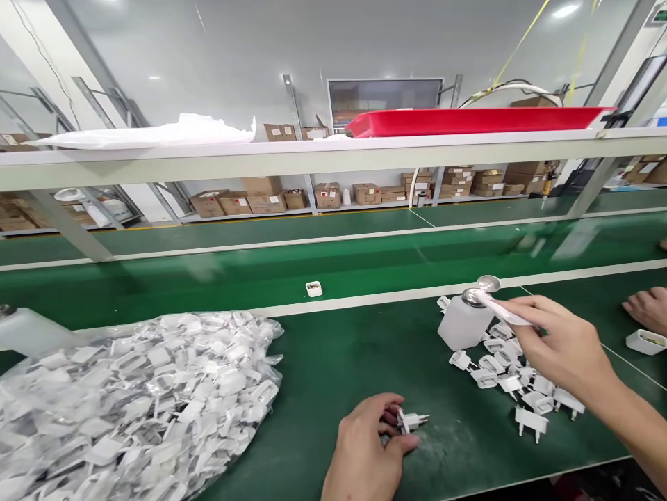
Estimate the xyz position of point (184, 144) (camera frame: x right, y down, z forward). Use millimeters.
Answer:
(-203, -194, 324)

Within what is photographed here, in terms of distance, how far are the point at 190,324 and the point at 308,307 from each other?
0.216m

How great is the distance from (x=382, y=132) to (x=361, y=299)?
16.76 inches

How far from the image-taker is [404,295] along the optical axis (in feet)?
1.613

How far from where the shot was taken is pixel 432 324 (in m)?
0.449

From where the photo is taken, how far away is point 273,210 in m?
3.243

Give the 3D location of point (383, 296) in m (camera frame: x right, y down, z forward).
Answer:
(0.117, 0.141, 0.491)

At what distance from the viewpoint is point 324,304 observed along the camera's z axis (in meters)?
0.488

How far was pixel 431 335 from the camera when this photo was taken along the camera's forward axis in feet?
1.388

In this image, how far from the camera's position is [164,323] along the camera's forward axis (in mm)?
444

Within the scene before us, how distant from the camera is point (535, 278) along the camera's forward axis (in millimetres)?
484

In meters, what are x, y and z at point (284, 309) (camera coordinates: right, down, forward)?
(-0.105, 0.172, 0.494)

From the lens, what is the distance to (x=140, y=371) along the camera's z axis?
392 mm

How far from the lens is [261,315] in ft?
1.631
